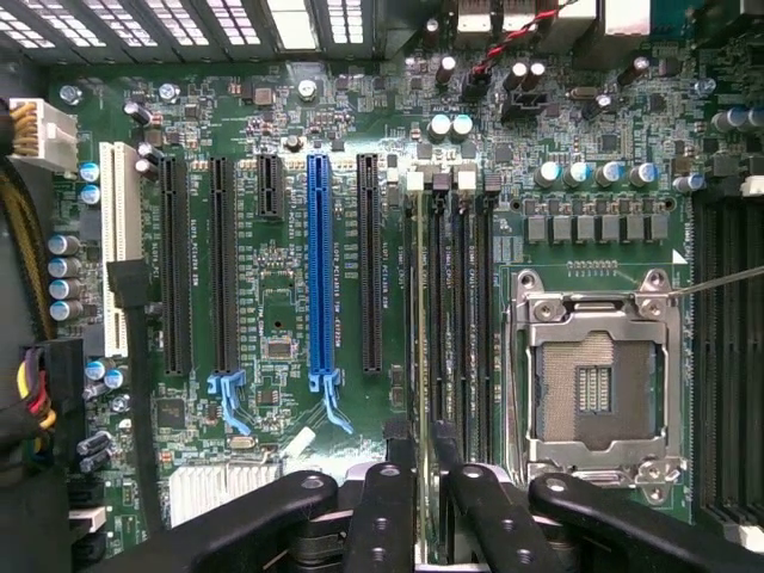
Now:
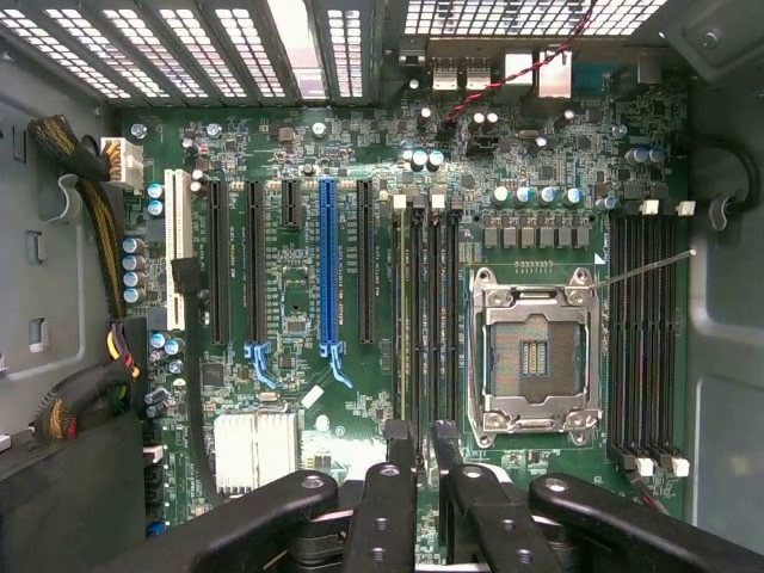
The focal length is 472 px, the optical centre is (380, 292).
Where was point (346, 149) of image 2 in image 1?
[343, 116]
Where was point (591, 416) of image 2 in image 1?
[671, 465]
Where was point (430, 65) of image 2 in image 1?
[454, 1]
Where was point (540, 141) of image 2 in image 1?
[602, 99]
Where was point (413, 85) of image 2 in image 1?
[431, 26]
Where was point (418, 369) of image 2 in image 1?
[441, 405]
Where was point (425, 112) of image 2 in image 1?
[448, 63]
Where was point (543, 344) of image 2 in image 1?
[606, 371]
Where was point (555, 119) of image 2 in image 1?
[619, 73]
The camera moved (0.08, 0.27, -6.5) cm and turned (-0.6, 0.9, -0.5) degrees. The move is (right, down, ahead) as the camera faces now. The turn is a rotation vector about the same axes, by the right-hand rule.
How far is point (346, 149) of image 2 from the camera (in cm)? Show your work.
Match in image 1: (343, 116)
Lens distortion: small
Corrected for the turn = (343, 116) rotated by (0.6, -0.9, 0.5) degrees = (337, 110)
Parallax in y = 110 - 149 = -39 px
Pixels from centre = 110 - 292 = -182 px
Depth = (focal length · move down - pixels from centre · move ahead) / parallax = (472 · 0.27 - (-182) · (-6.5)) / (-39) = (127.44 - 1183) / (-39) = -1055.56 / (-39) = 27.1 cm
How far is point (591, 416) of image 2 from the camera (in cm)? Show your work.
Match in image 1: (671, 465)
Lens distortion: small
Corrected for the turn = (671, 465) rotated by (0.6, -0.9, 0.5) degrees = (658, 460)
Parallax in x = 658 - 591 = 67 px
Pixels from centre = 658 - 380 = 278 px
Depth = (focal length · move right - pixels from centre · move ahead) / parallax = (472 · 0.08 - 278 · (-6.5)) / 67 = (37.76 - (-1807)) / 67 = 1844.76 / 67 = 27.5 cm
